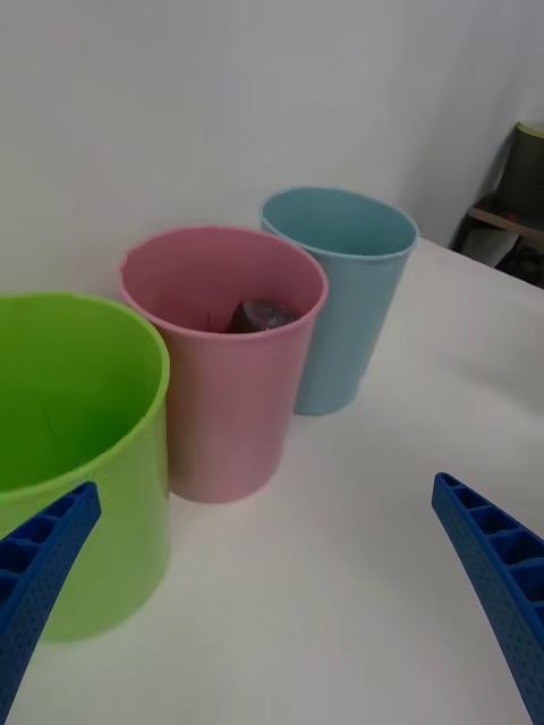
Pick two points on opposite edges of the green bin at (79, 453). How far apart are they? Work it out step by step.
Real span ≈ 25.9 cm
Edges: (84, 637), (85, 296)
Span in the image = √((85 - 84)² + (637 - 296)²) = 341 px
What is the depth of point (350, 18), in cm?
56.1
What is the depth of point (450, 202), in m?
1.246
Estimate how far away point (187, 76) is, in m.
0.434
